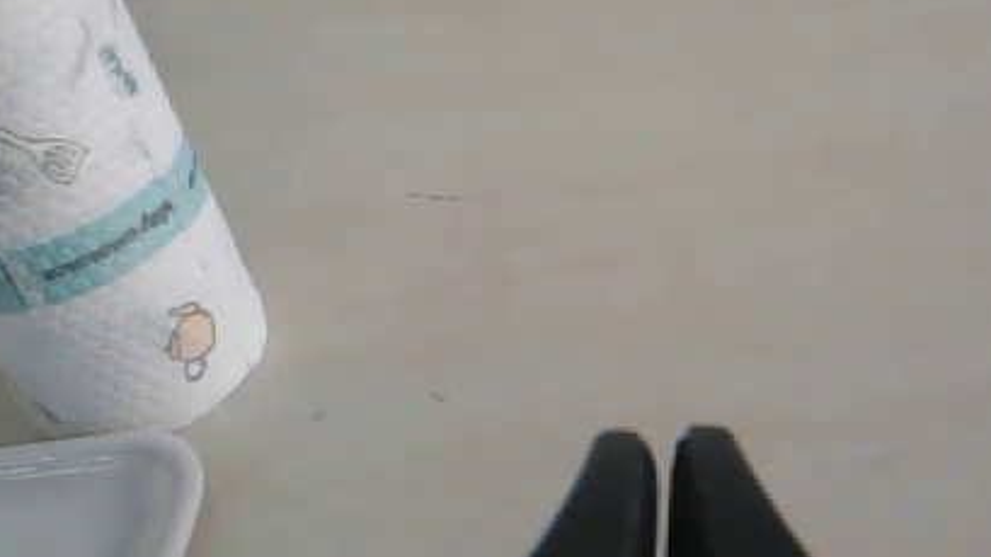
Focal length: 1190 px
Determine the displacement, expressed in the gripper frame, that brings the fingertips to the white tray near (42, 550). For the tool tip to get to the white tray near (42, 550), move it 0.186 m left, 0.155 m down and 0.203 m forward.
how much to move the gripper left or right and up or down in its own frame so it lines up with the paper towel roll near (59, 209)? Aligning the claw with the paper towel roll near (59, 209) in gripper coordinates takes 0.171 m left and 0.051 m down.
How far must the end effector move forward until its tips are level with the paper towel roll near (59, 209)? The approach-axis offset between the TCP and the paper towel roll near (59, 209) is 0.220 m.
